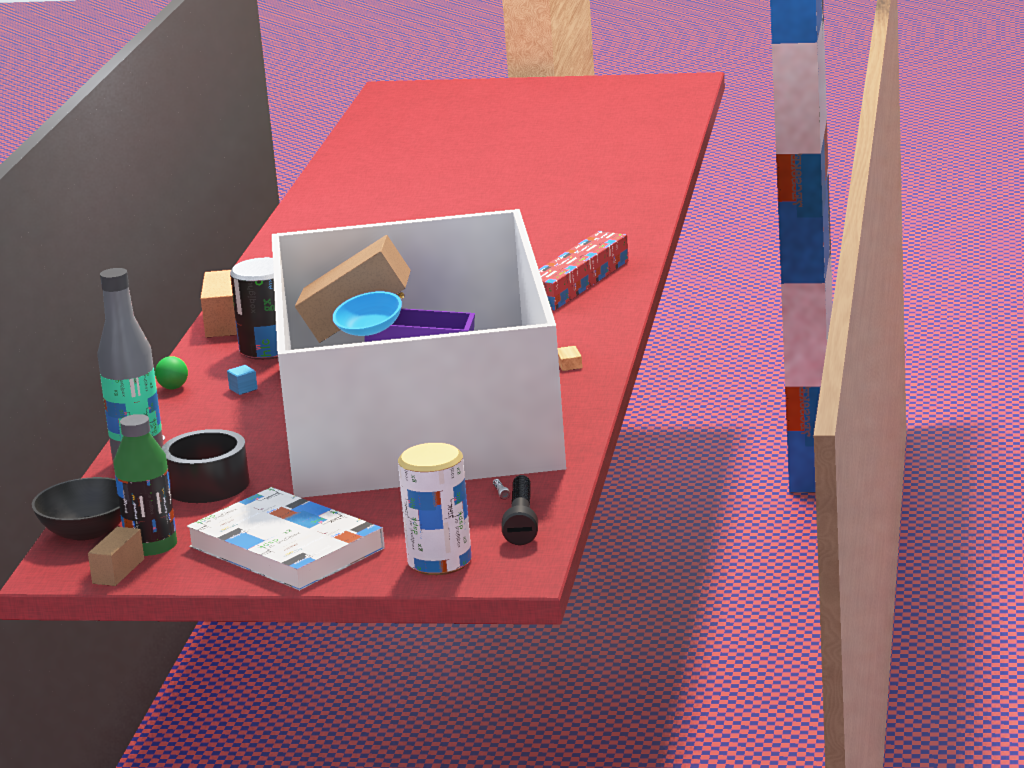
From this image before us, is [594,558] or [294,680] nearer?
[294,680]

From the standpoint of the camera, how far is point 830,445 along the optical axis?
2.622 metres

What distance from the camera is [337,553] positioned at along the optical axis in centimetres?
283.4

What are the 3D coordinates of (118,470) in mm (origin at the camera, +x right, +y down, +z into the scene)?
(-411, 90, 2878)

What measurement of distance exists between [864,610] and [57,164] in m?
1.196

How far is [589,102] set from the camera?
4328mm

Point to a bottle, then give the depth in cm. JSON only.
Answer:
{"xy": [144, 486], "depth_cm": 287.6}

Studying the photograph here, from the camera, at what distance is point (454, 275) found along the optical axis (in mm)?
3353

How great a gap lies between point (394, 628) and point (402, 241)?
3.072ft

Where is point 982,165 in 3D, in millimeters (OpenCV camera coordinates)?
(1006, -467, 5896)

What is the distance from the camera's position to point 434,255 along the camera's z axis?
3341 mm

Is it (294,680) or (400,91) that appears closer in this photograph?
(294,680)

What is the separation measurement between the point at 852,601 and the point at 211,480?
706mm

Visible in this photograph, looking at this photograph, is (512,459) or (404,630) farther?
(404,630)

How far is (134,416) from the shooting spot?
9.467ft

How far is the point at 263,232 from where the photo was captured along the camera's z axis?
385.8 cm

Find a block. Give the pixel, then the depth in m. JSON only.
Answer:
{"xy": [242, 379], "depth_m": 3.299}

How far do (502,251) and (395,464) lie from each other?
43.4 cm

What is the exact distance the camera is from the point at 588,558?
426.8 centimetres
